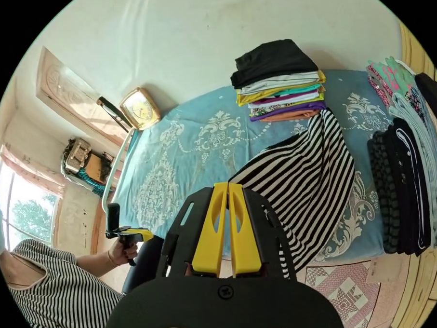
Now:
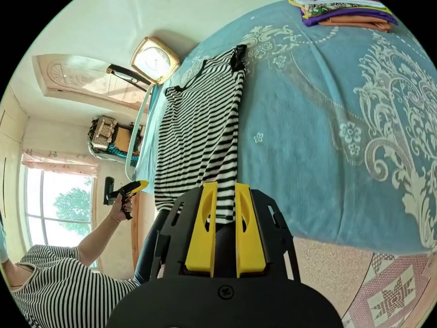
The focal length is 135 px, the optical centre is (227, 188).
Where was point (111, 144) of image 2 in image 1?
[82, 169]
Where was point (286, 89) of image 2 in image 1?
[225, 176]
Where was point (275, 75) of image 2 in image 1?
[221, 164]
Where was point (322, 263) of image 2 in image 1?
hidden
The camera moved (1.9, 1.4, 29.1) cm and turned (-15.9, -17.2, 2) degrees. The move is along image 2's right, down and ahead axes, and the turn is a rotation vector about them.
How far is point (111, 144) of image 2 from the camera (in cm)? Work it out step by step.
Match in image 1: (82, 169)
Lens distortion: too large to triangulate
Depth by eye ≈ 184.2 cm
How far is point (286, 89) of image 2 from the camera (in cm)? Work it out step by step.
Match in image 1: (225, 176)
Lens distortion: too large to triangulate
Depth by eye ≈ 25.0 cm
